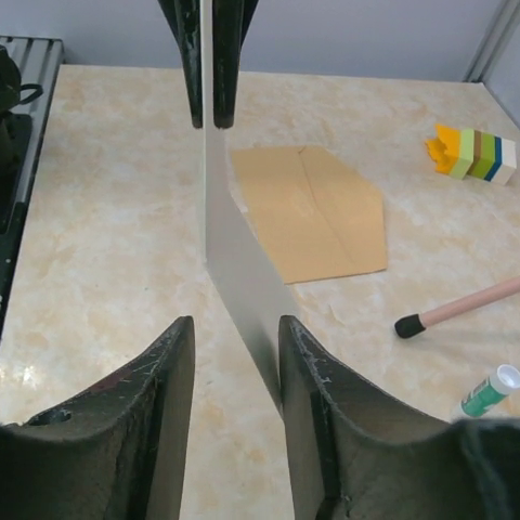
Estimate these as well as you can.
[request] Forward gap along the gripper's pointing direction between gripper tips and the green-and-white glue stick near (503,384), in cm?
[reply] Around 7.5cm.
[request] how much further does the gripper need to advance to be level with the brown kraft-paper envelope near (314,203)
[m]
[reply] Around 0.340m.
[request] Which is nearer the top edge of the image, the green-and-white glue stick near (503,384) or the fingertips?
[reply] The fingertips.
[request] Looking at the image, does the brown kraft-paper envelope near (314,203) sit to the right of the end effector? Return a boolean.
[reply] True
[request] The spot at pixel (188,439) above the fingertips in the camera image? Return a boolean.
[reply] False.
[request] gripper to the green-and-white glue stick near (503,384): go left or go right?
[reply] Right.
